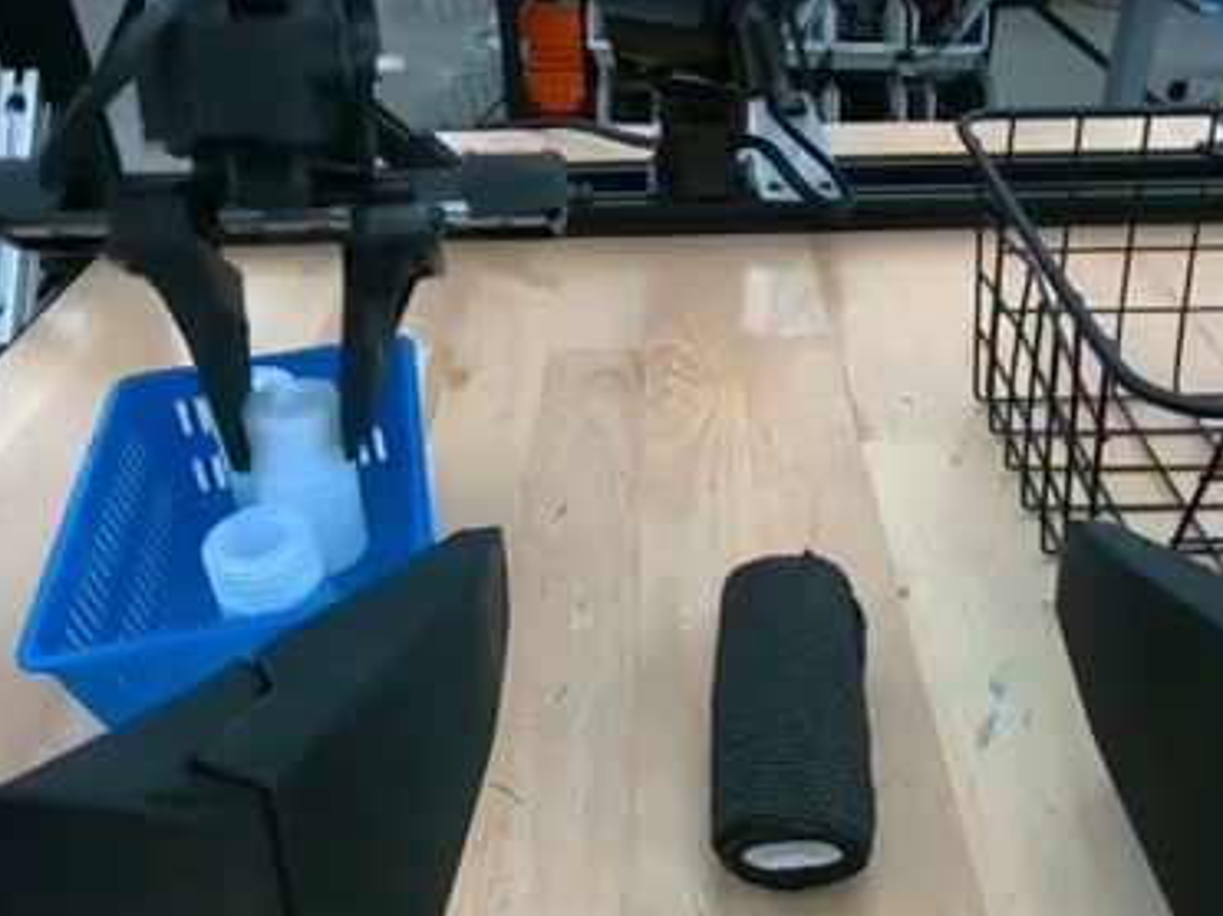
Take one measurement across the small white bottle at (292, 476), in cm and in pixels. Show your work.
Physical span ≈ 3.3 cm
Opposite edges: (254, 482), (358, 467)
Span in pixels = sqrt((358 - 254)^2 + (482 - 467)^2) = 105 px
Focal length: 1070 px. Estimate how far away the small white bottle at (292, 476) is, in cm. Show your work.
Distance = focal length * physical span / span in pixels = 1070 * 3.3 / 105 = 33.6 cm
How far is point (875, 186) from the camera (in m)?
0.639
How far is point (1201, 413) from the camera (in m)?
0.259
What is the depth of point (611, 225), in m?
0.629
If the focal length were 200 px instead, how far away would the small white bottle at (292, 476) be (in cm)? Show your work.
Distance = focal length * physical span / span in pixels = 200 * 3.3 / 105 = 6.3 cm
